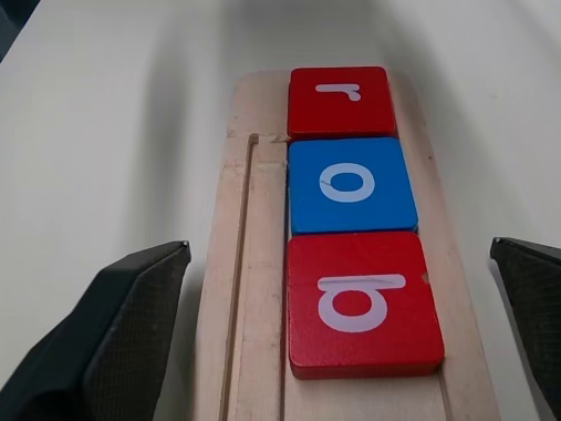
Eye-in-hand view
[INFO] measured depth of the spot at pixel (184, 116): 15.3 centimeters
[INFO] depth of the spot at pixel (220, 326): 9.5 centimeters
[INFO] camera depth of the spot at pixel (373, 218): 10.0 centimeters
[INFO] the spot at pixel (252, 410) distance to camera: 8.4 centimeters
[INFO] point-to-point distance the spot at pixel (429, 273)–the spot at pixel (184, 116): 9.8 centimeters
